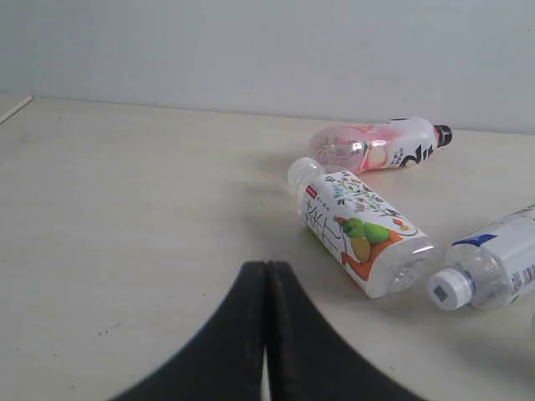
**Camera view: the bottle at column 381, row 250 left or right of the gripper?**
right

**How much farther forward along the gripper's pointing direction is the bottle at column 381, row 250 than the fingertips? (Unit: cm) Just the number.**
18.9

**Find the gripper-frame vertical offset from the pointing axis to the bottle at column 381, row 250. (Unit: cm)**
9.5 down

